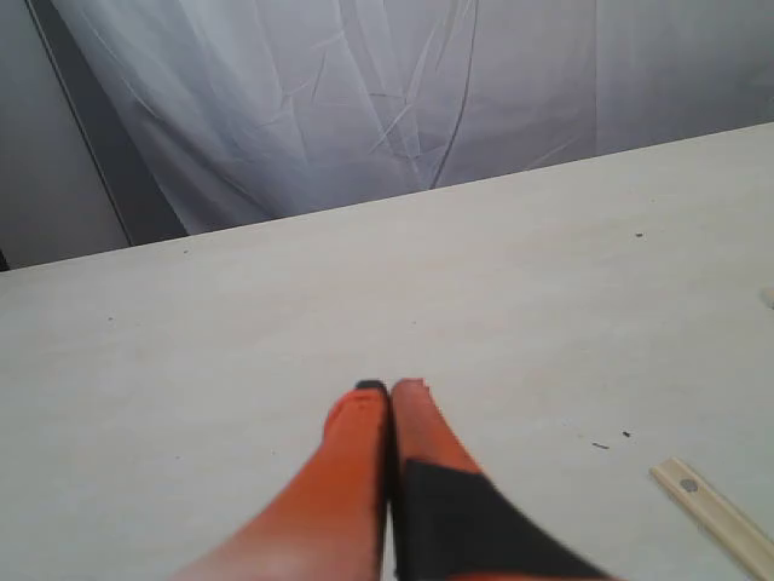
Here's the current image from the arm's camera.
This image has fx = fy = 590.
What's the forward offset of the plain wooden stick from the fingertips along the tool axis? Tell me briefly.

Around 119 mm forward.

The plain wooden stick — left of the gripper or not?

no

